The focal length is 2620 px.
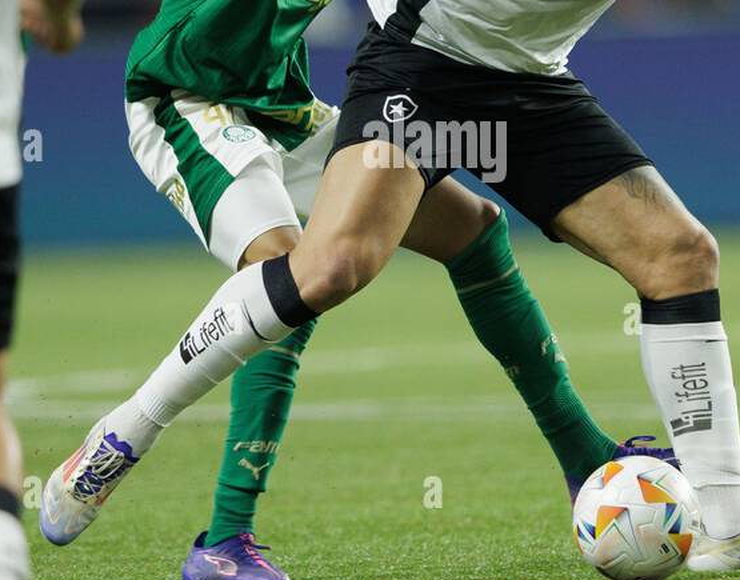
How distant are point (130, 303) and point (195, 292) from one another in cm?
62

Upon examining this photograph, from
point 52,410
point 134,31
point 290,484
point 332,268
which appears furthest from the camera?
point 134,31

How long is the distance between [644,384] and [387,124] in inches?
177

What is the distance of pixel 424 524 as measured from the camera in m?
7.84

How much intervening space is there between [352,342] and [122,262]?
4.61m

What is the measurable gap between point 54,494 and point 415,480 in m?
1.91

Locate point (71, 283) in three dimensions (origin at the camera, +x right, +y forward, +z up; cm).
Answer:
(-185, 1628, 4)

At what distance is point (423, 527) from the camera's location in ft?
25.6

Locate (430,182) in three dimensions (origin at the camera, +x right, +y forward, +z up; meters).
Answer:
(0.16, 7.06, 0.29)

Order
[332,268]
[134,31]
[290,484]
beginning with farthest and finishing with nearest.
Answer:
1. [134,31]
2. [290,484]
3. [332,268]

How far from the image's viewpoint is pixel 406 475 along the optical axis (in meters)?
9.00

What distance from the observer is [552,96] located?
7.21m

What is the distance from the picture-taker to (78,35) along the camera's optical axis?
17.4 feet

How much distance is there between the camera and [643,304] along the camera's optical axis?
702cm

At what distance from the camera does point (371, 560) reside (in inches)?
285

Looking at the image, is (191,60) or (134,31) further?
(134,31)

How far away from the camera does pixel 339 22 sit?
1862cm

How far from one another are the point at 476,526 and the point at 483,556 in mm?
574

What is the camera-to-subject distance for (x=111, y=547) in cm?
775

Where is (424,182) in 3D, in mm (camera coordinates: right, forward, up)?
(146, 7009, 289)

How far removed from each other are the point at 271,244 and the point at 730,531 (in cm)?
147

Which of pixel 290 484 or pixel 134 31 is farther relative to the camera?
pixel 134 31
